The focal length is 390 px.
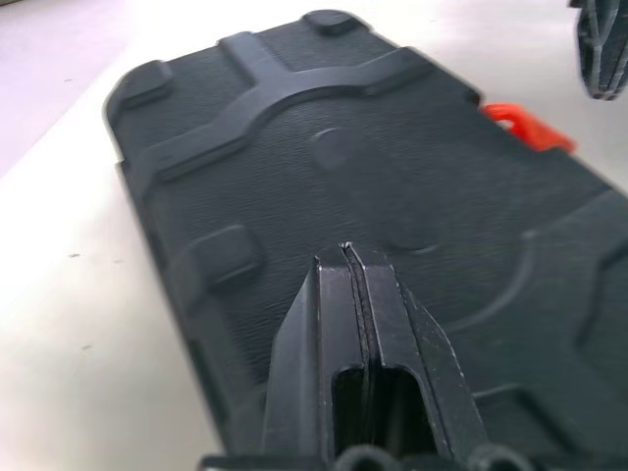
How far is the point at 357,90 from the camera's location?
0.144m

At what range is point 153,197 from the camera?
0.126 meters

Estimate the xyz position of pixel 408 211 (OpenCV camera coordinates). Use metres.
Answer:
(0.027, -0.008, 0.113)

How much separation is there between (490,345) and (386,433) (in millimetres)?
43

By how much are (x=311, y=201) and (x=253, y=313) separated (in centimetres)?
3.9

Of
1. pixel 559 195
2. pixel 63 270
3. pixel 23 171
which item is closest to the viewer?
pixel 559 195

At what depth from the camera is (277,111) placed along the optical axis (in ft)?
0.464

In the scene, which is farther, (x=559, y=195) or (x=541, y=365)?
(x=559, y=195)

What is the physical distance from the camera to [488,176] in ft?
0.390

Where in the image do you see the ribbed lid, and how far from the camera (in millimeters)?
[324, 187], 121 millimeters

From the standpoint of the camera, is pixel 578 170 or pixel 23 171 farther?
pixel 23 171

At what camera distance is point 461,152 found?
0.409 ft

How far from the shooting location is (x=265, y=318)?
98 millimetres

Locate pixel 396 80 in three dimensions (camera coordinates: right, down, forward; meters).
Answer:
(0.031, -0.059, 0.146)

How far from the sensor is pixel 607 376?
0.087 m

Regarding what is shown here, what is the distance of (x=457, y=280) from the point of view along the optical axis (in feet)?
0.333

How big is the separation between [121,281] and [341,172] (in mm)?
116

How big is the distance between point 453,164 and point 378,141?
0.083 feet
